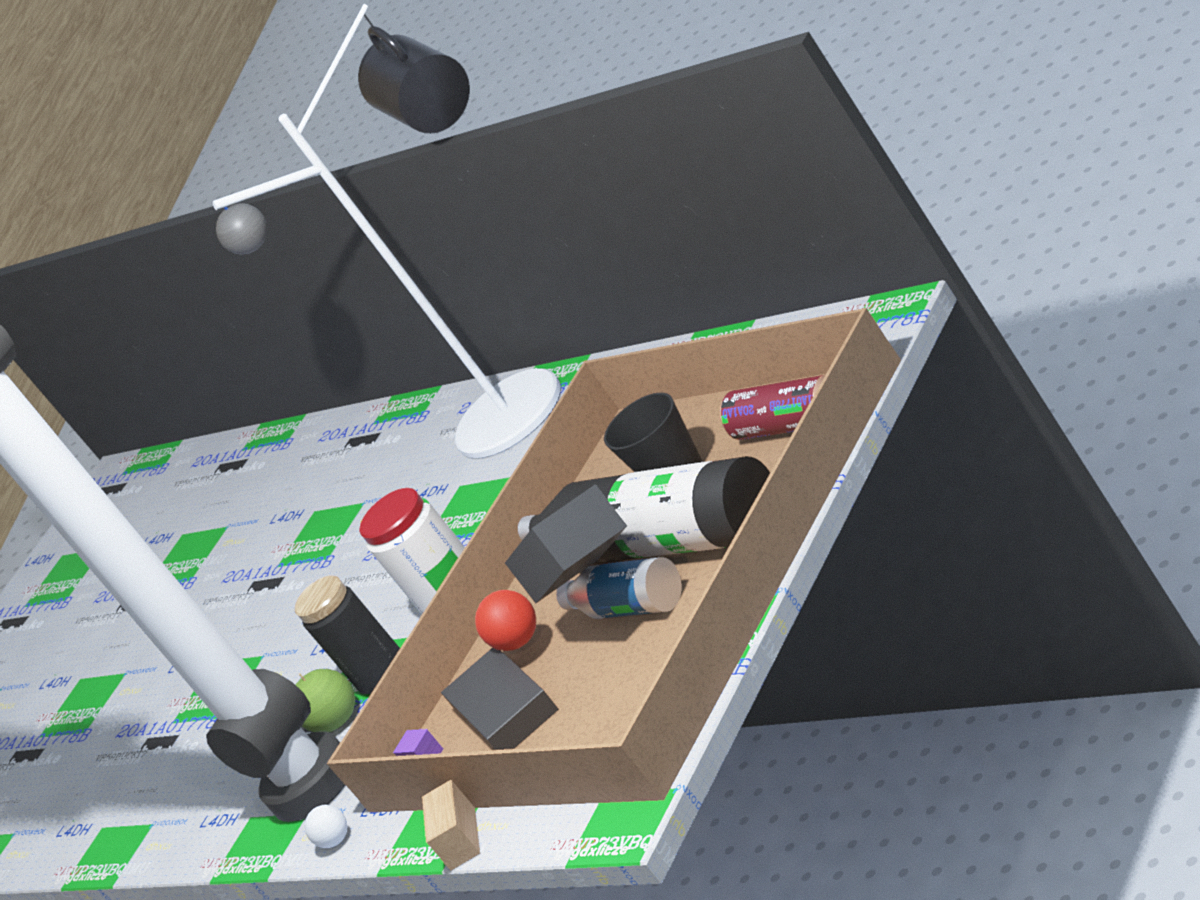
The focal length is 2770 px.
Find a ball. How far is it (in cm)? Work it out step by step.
Location: (241, 228)
Edge pixels: (216, 229), (266, 229)
Size in pixels = 266 − 216 = 50 px
True size ≈ 5.5 cm
Depth = focal length × true size / size in pixels = 2770 × 5.5 / 50 = 304.7 cm
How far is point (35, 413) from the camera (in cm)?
264.9
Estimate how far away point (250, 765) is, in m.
2.84
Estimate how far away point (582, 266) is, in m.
3.19
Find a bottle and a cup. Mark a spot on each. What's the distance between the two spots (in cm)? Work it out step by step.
Bottle: pixel (671, 506), depth ≈ 276.6 cm
Cup: pixel (651, 435), depth ≈ 288.7 cm
Offset in the image plane ≈ 7.4 cm
Depth offset = 288.7 − 276.6 = 12.1 cm
Straight-line distance = √(offset in the image plane² + depth offset²) = √(7.4² + 12.1²) = 14.2 cm
